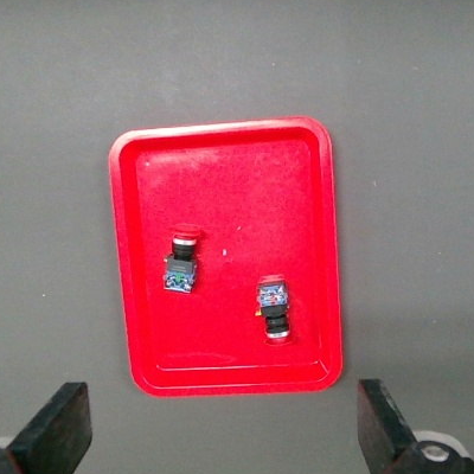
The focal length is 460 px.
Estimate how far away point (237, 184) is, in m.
0.569
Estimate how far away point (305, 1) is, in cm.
54.0
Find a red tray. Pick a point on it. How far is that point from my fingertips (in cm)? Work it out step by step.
Where the fingertips would meet: pixel (226, 411), depth ≈ 16.4 cm
Red tray: pixel (247, 181), depth ≈ 56.8 cm
Ahead = object depth − fingertip depth = 56.8 − 16.4 = 40.4 cm
Right of the fingertips ≈ 0.1 cm
Down from the fingertips ≈ -13.1 cm
Straight-line distance = √(ahead² + right² + down²) = √(40.4² + 0.1² + (-13.1)²) = 42.5 cm
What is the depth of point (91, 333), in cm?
60.6
